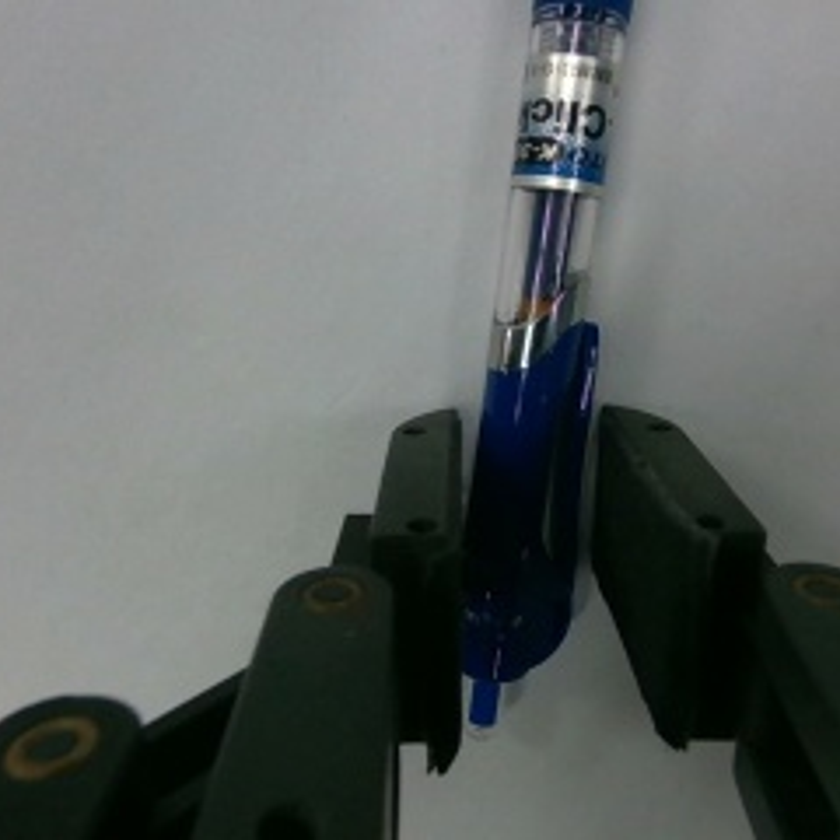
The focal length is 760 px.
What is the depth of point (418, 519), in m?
0.07
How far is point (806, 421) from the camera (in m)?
0.11
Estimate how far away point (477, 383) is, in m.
0.11
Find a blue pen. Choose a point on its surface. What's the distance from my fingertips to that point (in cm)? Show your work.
Where the fingertips would meet: pixel (533, 471), depth ≈ 11.4 cm
Blue pen: pixel (544, 341), depth ≈ 8.7 cm
Ahead = object depth - fingertip depth = 8.7 - 11.4 = -2.7 cm
Right of the fingertips ≈ -0.1 cm
Down from the fingertips ≈ -1.7 cm
Distance = √(ahead² + right² + down²) = √((-2.7)² + (-0.1)² + (-1.7)²) = 3.2 cm
